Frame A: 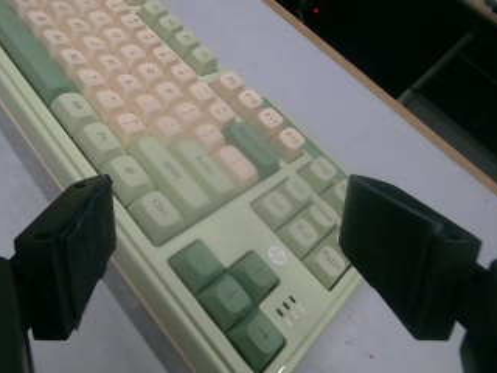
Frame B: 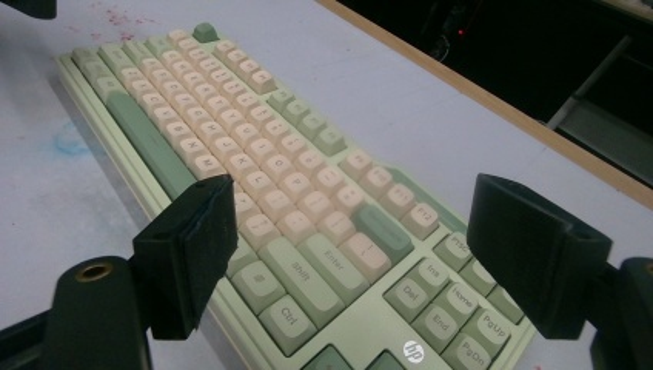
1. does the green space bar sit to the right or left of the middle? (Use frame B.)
left
